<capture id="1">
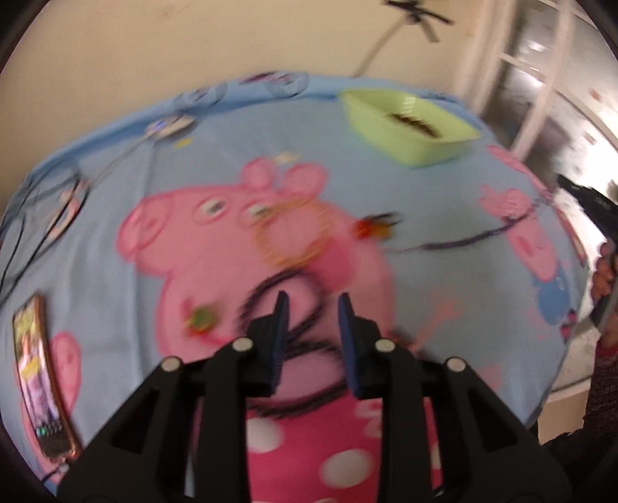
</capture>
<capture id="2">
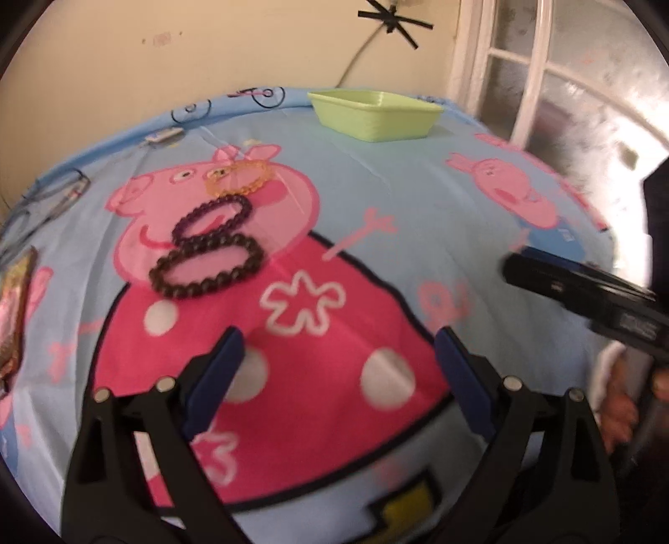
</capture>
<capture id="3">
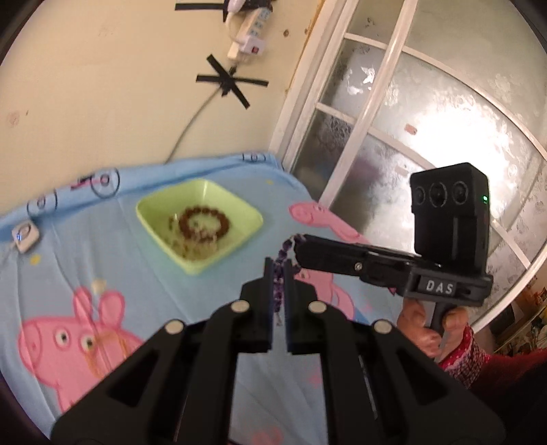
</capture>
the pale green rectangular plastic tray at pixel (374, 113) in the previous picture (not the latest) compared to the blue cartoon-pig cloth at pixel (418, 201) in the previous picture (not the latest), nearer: The blue cartoon-pig cloth.
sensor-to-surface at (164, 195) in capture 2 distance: 20.3 cm.
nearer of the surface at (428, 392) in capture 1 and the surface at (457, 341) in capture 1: The surface at (428, 392) in capture 1.
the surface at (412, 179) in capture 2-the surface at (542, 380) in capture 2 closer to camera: The surface at (542, 380) in capture 2.
